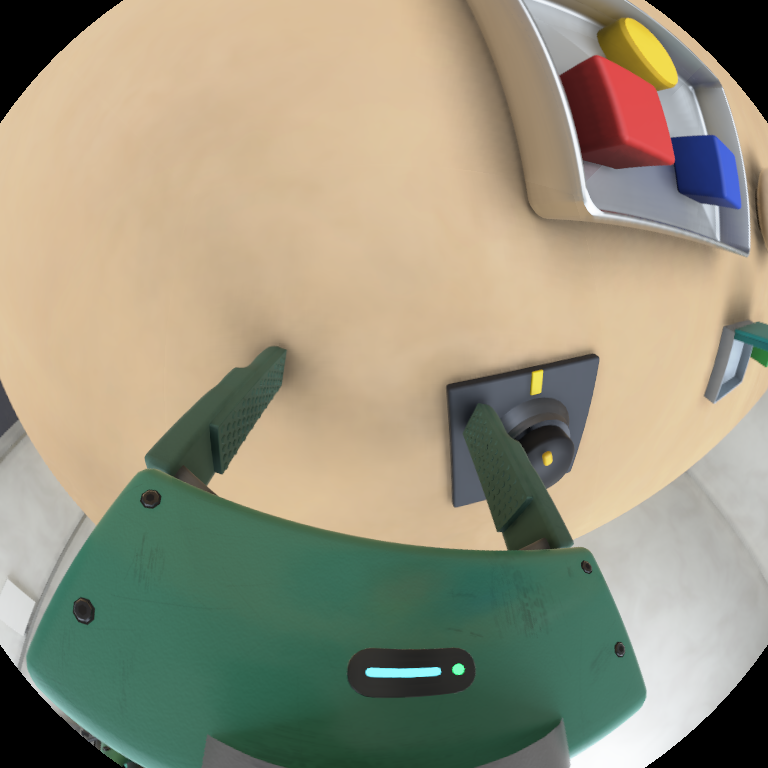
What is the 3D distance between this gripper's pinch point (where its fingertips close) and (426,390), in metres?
0.027

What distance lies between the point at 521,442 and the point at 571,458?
0.037 metres

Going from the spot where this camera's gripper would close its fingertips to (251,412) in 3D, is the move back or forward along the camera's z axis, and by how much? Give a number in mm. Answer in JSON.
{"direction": "back", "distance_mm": 44}

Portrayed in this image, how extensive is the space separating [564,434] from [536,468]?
2.8cm

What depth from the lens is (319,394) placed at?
0.152 meters

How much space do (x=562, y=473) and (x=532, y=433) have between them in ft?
0.125

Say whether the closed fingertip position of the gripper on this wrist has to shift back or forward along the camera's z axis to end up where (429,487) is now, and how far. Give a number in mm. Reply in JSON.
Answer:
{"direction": "forward", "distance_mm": 49}

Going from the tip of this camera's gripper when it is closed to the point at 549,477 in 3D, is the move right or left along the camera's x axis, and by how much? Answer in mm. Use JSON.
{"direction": "right", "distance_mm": 105}

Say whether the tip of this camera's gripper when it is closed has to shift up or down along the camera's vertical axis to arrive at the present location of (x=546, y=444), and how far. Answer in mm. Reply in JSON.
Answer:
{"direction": "down", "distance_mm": 29}

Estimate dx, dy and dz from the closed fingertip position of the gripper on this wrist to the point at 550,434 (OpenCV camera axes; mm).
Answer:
(99, 24, -5)

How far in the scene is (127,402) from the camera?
14.4 centimetres

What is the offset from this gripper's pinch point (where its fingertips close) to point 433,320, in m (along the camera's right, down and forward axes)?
(0.027, -0.038, -0.010)

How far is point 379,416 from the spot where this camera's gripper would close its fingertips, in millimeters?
20

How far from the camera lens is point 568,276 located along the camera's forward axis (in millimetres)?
127

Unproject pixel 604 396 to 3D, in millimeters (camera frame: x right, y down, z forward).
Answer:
(172, 10, 171)

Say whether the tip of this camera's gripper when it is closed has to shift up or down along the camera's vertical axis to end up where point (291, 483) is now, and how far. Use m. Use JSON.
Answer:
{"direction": "down", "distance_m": 0.066}

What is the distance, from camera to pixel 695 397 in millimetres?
193

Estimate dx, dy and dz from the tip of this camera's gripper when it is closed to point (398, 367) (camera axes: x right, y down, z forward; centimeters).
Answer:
(0.9, -1.4, 0.1)

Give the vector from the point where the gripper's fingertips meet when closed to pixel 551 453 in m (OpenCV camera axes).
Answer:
(0.095, 0.033, -0.013)

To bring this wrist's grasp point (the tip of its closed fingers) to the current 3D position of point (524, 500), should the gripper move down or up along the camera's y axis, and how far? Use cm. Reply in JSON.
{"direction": "down", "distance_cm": 3.6}
